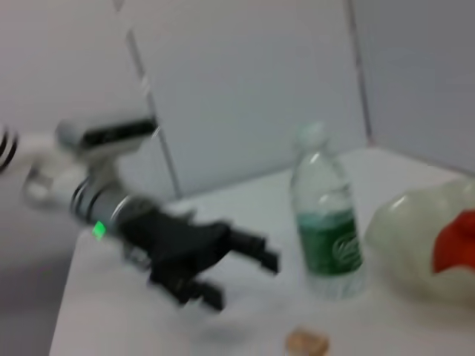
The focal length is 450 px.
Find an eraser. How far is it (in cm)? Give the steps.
Pixel: (308, 342)
Endpoints: (285, 341), (329, 341)
Apparent span = 329 - 285 = 44 px
Physical span ~ 3.7 cm
Depth = focal length * physical span / apparent span = 450 * 3.7 / 44 = 37.8 cm
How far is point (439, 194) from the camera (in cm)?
51.4
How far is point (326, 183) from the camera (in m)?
0.417
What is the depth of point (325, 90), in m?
0.872
